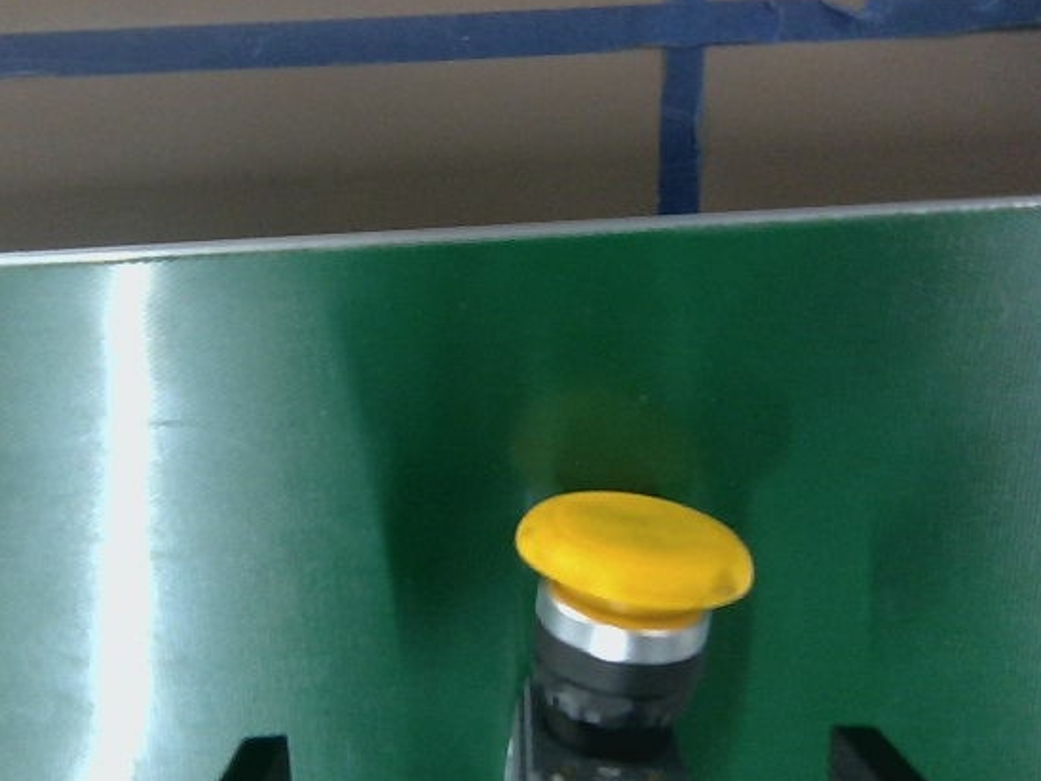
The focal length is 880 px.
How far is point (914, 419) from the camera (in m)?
0.16
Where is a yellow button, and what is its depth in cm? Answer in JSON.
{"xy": [629, 559], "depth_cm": 14.7}
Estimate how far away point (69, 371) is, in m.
0.16
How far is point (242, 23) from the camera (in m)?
0.21
